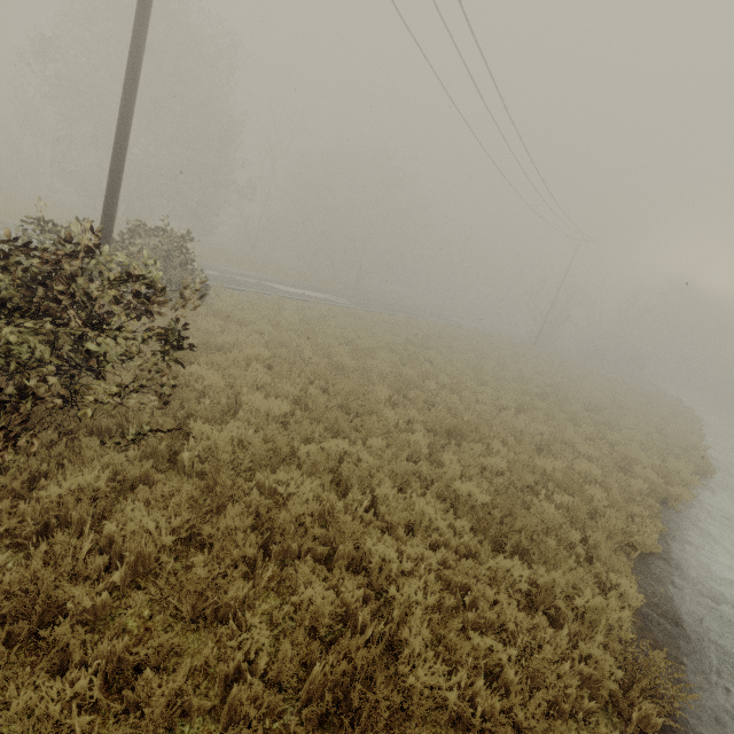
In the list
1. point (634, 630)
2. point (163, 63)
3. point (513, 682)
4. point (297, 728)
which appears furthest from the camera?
point (163, 63)

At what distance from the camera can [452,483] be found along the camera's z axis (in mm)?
6773

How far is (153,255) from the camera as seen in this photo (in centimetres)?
1091

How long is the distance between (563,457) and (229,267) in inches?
932

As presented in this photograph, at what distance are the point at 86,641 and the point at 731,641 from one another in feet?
28.6

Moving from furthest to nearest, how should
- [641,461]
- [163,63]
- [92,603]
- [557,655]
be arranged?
[163,63], [641,461], [557,655], [92,603]

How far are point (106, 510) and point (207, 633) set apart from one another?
6.82 ft

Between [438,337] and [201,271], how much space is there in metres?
15.3

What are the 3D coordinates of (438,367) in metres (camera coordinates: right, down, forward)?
(2.87, 0.02, 14.69)

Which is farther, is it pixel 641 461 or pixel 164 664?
pixel 641 461

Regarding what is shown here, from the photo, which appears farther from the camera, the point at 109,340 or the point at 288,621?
the point at 109,340

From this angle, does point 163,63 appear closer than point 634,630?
No

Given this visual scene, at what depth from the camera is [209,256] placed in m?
29.0

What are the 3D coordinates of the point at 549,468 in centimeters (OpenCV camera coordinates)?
(408, 226, 818)

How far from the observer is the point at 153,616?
137 inches

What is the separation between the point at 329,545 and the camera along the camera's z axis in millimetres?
4930

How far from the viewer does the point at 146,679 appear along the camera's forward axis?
9.45 feet

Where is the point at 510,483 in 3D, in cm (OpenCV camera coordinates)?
(308, 249, 786)

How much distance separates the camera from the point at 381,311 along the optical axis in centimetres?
2881

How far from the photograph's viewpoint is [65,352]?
14.3ft

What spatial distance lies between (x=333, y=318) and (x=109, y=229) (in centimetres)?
1098
